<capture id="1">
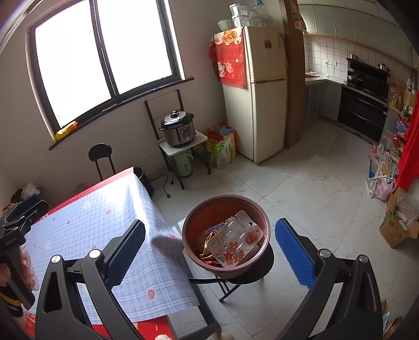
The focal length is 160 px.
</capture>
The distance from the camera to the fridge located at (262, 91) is 47.0 in.
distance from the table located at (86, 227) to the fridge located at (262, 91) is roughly 58.7 in
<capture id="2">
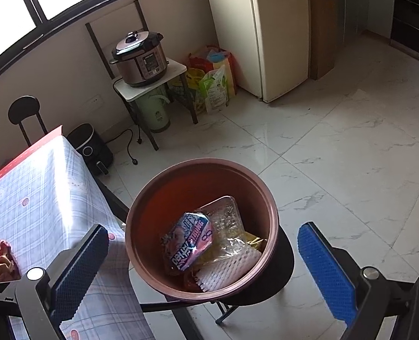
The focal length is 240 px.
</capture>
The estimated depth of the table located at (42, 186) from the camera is 18.1 in.
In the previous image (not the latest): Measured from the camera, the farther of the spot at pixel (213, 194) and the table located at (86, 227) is the spot at pixel (213, 194).
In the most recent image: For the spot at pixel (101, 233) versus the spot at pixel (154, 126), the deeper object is the spot at pixel (154, 126).
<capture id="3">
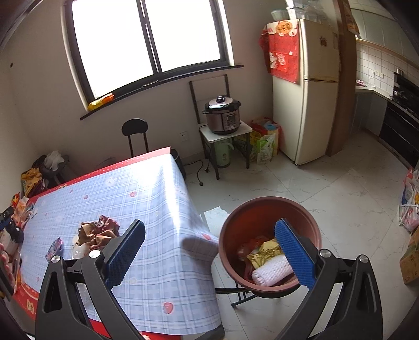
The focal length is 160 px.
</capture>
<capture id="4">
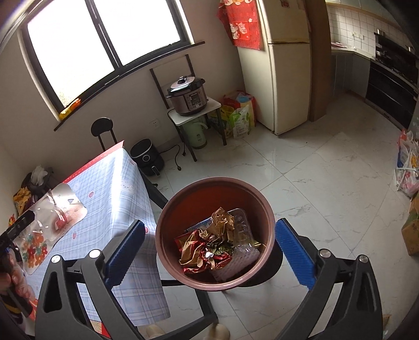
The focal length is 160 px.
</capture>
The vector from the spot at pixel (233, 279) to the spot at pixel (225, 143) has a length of 51.2 in.
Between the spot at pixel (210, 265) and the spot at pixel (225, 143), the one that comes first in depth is the spot at pixel (210, 265).
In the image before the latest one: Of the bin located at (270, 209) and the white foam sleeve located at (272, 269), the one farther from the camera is the bin.
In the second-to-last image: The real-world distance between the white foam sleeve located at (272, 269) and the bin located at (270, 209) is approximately 6.7 in.
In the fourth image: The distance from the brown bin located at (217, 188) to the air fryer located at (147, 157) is 44.1 in.
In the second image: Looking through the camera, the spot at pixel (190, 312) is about 34.6 in away.
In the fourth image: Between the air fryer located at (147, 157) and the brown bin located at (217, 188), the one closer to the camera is the brown bin.
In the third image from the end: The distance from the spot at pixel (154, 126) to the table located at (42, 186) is 43.8 in.
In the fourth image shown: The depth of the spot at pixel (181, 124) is 45.4 in.
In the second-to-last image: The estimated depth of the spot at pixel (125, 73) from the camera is 43.7 in.
